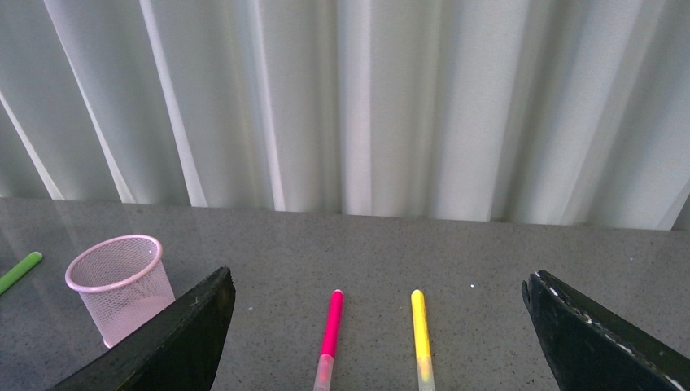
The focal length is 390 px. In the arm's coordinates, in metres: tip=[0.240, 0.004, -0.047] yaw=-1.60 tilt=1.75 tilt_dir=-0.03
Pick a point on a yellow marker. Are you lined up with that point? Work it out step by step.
Yellow marker: pixel (425, 374)
Where the gripper would land if lowered vertically: below the image
Offset right in the image ≈ 0.071 m
Offset up in the image ≈ 0.199 m
Image right, in the arm's axes = (cos(yaw), sin(yaw)) = (cos(-1.60), sin(-1.60)) = (-0.029, -1.000)
Image up, in the arm's axes = (-sin(yaw), cos(yaw)) = (1.000, -0.029)
Move = offset right * image right + offset up * image up = 0.071 * (-0.029, -1.000) + 0.199 * (1.000, -0.029) = (0.197, -0.077) m
New position = tip + move = (0.240, 0.004) + (0.197, -0.077) = (0.437, -0.073) m
Distance to move = sqrt(0.197^2 + (-0.077)^2) = 0.212 m
Lined up (within 0.02 m)? 0.212 >= 0.02, so no
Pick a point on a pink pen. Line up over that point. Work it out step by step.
Pink pen: pixel (326, 374)
Where the gripper would land if lowered vertically: below the image
Offset right in the image ≈ -0.023 m
Offset up in the image ≈ 0.201 m
Image right, in the arm's axes = (cos(yaw), sin(yaw)) = (cos(-1.60), sin(-1.60)) = (-0.029, -1.000)
Image up, in the arm's axes = (-sin(yaw), cos(yaw)) = (1.000, -0.029)
Move = offset right * image right + offset up * image up = -0.023 * (-0.029, -1.000) + 0.201 * (1.000, -0.029) = (0.202, 0.017) m
New position = tip + move = (0.240, 0.004) + (0.202, 0.017) = (0.442, 0.021) m
Distance to move = sqrt(0.202^2 + 0.017^2) = 0.203 m
Already lined up (within 0.02 m)? 0.203 >= 0.02, so no
